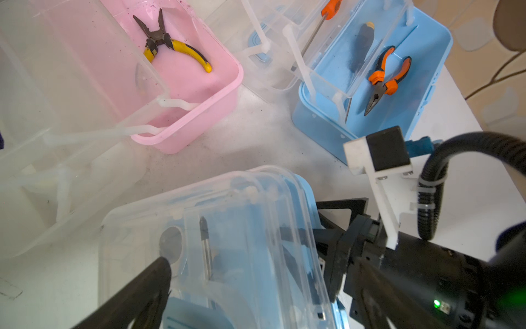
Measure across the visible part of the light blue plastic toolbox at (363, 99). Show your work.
Physical size ≈ 28.5 cm
Opposite edges: (326, 149), (426, 15)
Size in pixels = √((426 − 326)² + (149 − 15)²) = 167 px
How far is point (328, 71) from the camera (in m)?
0.335
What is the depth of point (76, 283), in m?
0.220
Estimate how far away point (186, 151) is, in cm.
27.3
